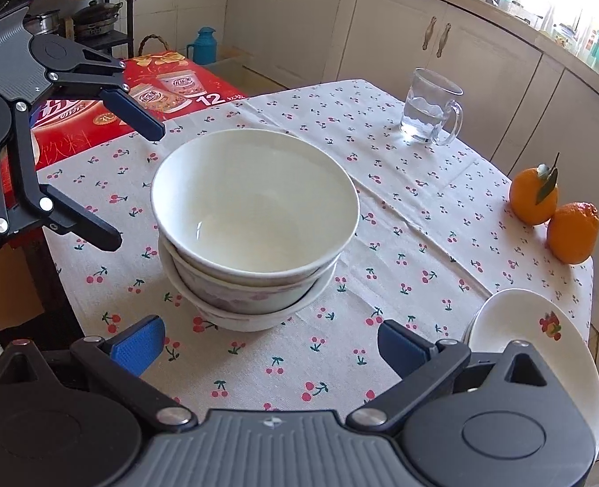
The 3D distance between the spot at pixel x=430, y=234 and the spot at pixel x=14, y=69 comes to 0.379 m.
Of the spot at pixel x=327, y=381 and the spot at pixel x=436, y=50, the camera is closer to the spot at pixel x=327, y=381.
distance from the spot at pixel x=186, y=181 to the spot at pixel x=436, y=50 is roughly 1.182 m
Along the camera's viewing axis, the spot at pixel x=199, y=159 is 0.191 m out.
